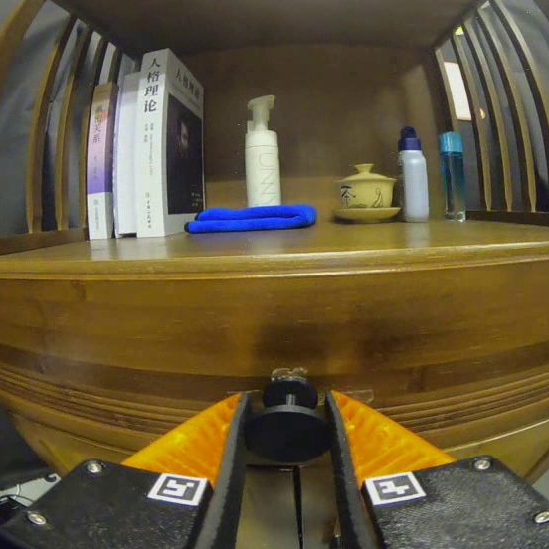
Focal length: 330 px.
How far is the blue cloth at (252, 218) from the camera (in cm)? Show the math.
Physical size ~ 14.2 cm
Edges: (191, 221), (316, 215)
Size in the image = sqrt((316 - 191)**2 + (221 - 215)**2) = 125 px
Distance from the camera = focal length * physical size / size in the image = 330 * 14.2 / 125 = 37.5 cm
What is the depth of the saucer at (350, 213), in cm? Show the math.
Physical size ~ 7.8 cm
Edges: (335, 215), (397, 213)
Size in the image = sqrt((397 - 335)**2 + (215 - 213)**2) = 62 px
Distance from the camera = focal length * physical size / size in the image = 330 * 7.8 / 62 = 41.5 cm
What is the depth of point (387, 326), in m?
0.149
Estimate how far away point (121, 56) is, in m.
0.361
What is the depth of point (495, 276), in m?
0.142
